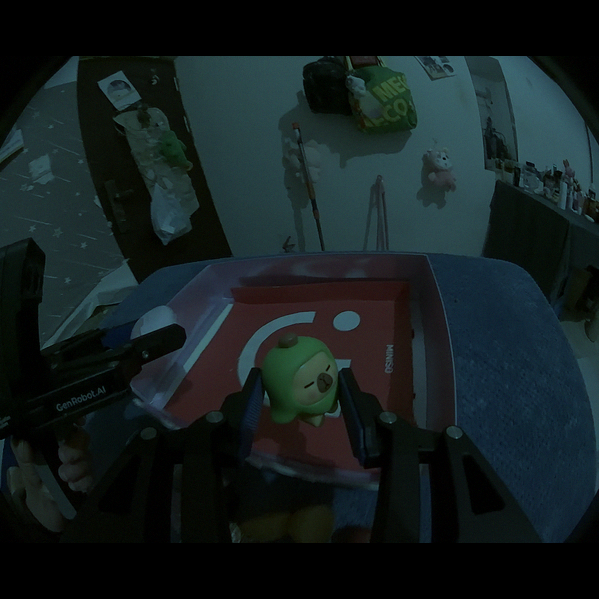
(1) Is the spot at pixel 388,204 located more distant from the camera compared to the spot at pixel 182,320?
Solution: yes
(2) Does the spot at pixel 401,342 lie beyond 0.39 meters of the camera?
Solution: no
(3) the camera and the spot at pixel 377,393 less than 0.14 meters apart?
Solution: no
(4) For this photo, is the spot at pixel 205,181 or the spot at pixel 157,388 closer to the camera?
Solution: the spot at pixel 157,388
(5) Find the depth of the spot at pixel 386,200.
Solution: 1.15 meters
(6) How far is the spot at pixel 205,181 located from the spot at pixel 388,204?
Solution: 1.17 meters
